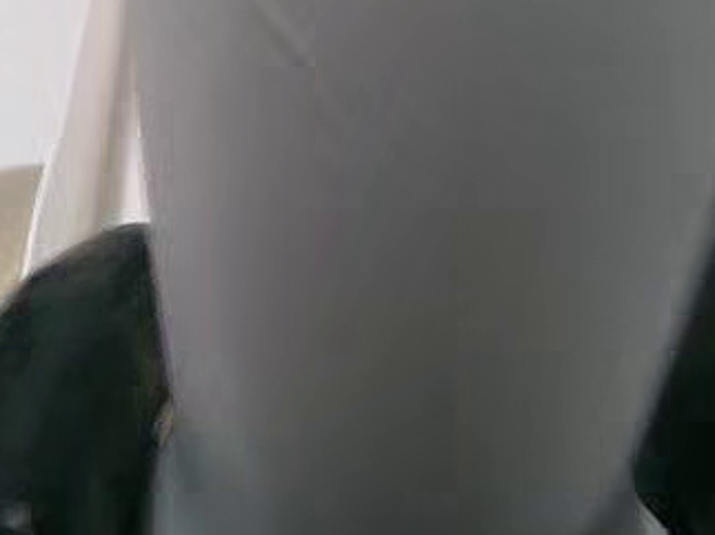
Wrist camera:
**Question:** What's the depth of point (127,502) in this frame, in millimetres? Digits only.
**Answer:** 64

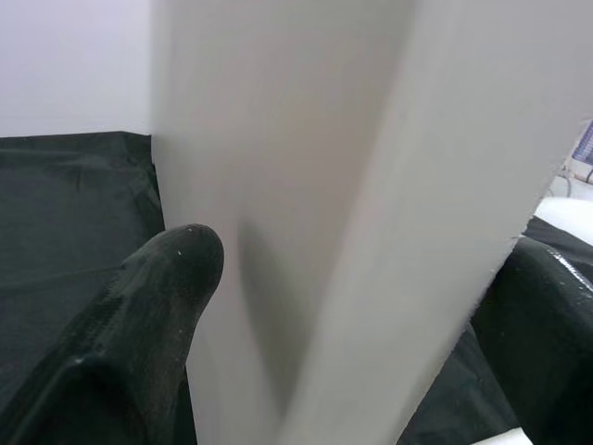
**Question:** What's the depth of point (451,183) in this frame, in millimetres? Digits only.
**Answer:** 61

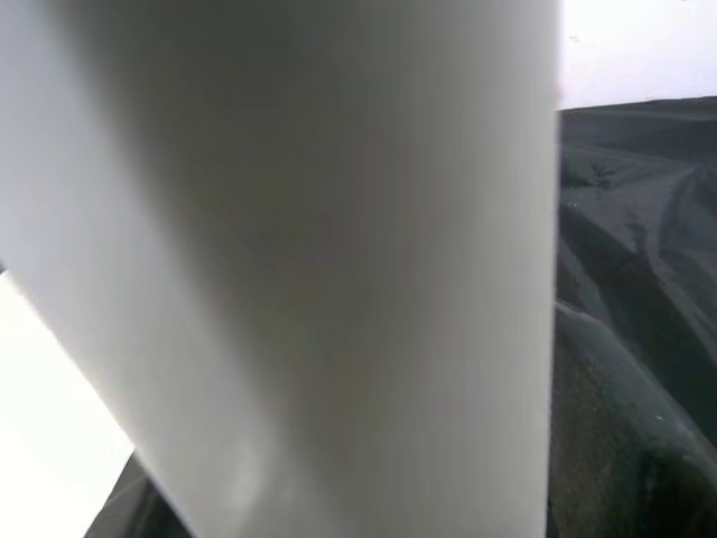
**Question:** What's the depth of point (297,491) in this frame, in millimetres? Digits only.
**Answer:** 68

